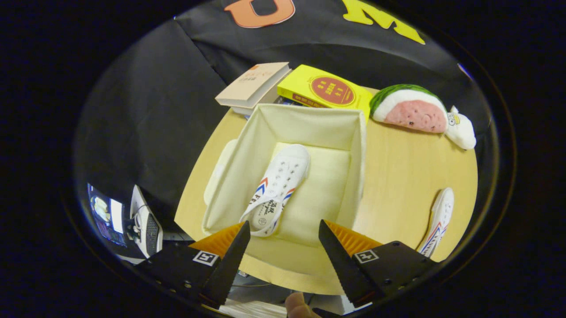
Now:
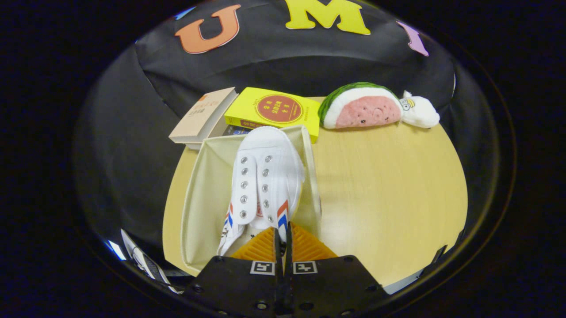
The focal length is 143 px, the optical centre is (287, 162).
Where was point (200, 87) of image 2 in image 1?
[251, 57]
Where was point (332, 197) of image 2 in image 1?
[364, 186]
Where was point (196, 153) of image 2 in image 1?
[241, 117]
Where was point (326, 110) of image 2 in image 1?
[378, 102]
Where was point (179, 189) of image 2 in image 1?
[215, 151]
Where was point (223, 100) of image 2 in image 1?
[276, 72]
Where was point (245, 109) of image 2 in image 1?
[299, 84]
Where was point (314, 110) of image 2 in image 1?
[366, 100]
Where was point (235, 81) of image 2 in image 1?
[289, 57]
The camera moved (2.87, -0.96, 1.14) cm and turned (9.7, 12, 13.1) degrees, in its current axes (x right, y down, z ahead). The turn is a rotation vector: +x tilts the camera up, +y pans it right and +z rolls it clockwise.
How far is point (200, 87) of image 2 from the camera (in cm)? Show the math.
In image 1: (251, 57)
Lens distortion: too large to triangulate
Depth ≈ 47.0 cm
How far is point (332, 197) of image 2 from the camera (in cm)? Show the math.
In image 1: (364, 186)
Lens distortion: too large to triangulate
Depth ≈ 27.9 cm
